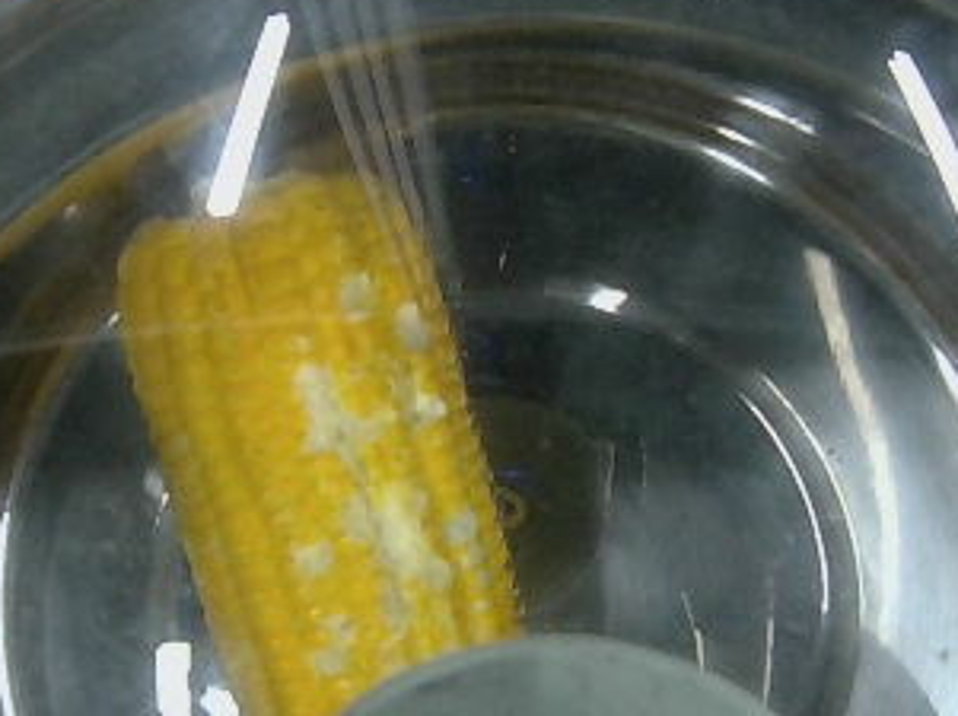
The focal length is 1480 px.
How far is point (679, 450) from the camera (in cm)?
28.4
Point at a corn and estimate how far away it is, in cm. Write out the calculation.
Position in the image: (323, 440)
Opposite edges: (176, 514), (472, 418)
Apparent size = sqrt((472 - 176)^2 + (514 - 418)^2) = 311 px
Physical size: about 4.9 cm
Depth = focal length * physical size / apparent size = 1480 * 4.9 / 311 = 23.3 cm
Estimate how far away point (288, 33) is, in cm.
19.5
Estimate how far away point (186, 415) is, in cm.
22.7
